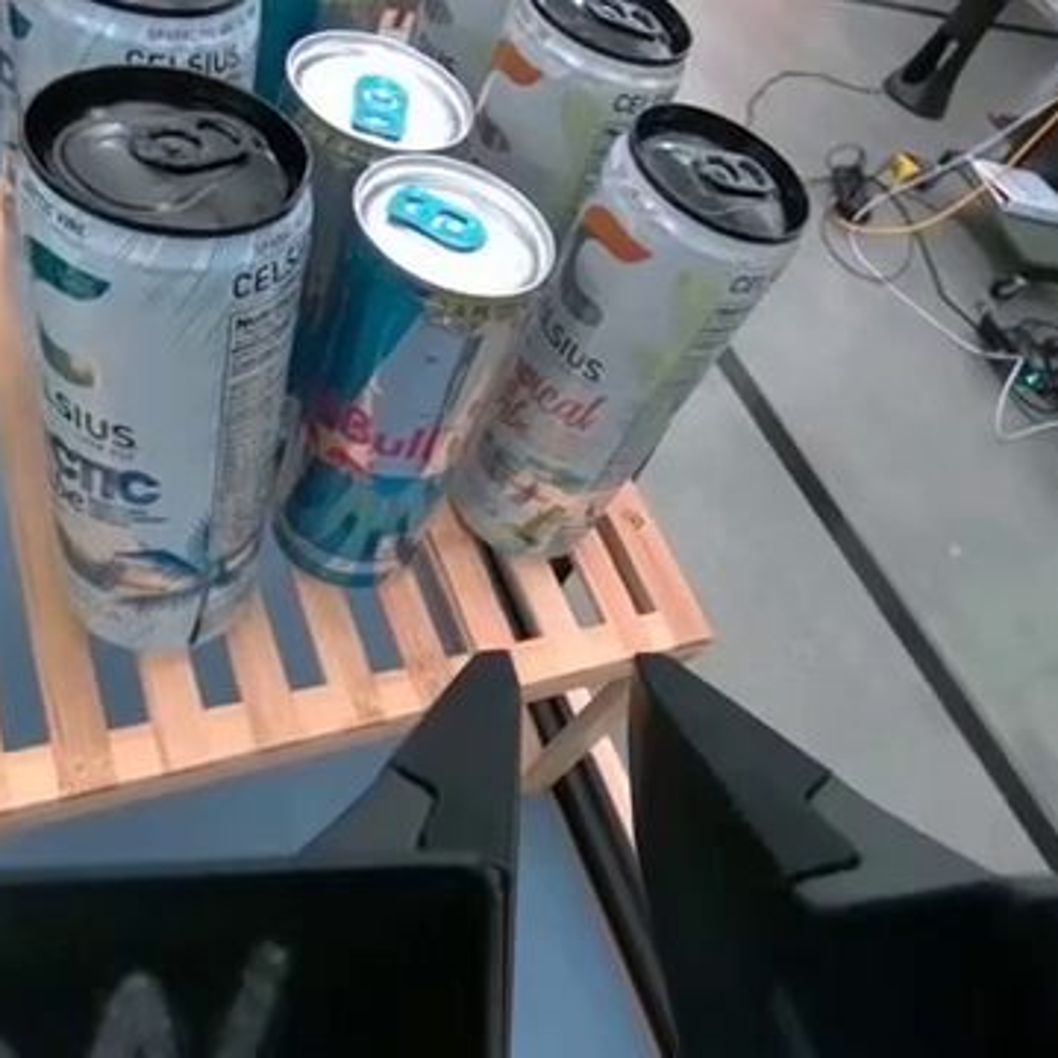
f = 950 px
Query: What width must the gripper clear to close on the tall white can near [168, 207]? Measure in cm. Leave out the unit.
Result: 5.2
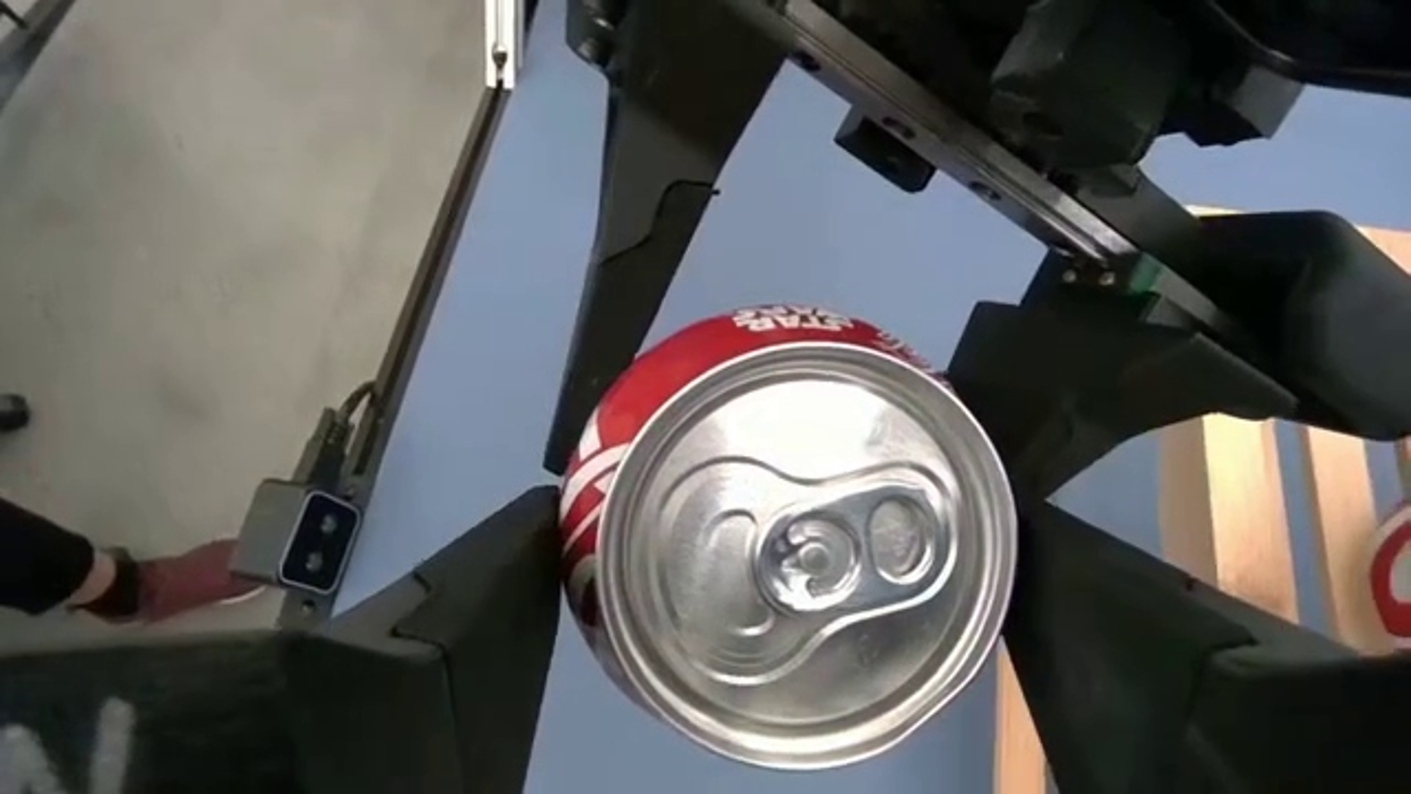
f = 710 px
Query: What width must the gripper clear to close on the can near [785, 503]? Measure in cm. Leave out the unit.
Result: 5.9
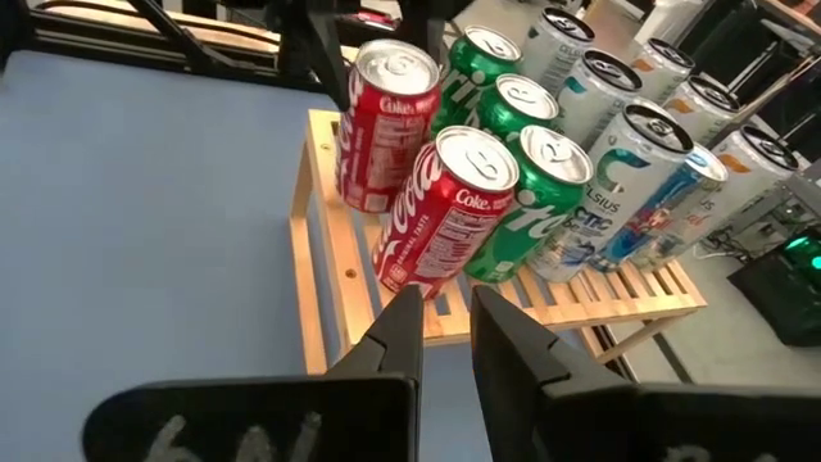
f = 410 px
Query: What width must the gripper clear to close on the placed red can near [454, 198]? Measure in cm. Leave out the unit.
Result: 6.0
